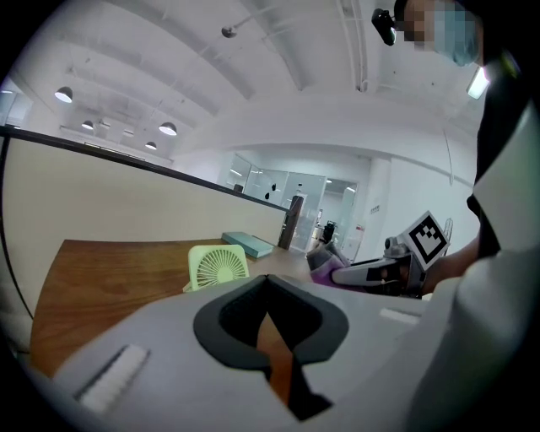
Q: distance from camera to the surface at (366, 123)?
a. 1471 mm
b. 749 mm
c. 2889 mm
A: a
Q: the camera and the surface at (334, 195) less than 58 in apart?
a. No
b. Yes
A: a
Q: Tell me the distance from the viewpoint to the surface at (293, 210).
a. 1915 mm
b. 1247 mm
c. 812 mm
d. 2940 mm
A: a
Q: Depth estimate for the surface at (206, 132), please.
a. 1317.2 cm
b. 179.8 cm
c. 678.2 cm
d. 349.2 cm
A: d
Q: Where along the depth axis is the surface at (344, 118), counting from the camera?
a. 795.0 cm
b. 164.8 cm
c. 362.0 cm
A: b
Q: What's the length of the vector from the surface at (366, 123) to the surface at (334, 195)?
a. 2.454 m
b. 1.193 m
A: a
